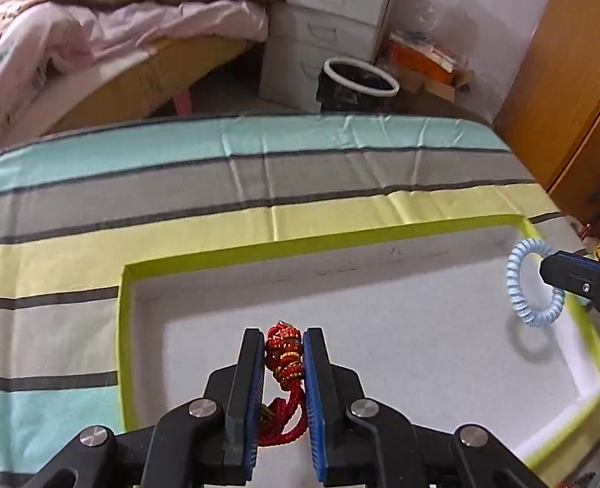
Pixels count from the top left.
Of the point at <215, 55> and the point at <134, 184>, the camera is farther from the point at <215, 55>.
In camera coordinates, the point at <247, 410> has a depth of 8 cm.
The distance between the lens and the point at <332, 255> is 20 cm.
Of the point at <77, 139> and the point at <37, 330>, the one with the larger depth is the point at <77, 139>.
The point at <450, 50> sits 129 cm from the camera.
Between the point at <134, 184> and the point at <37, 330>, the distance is 12 cm.
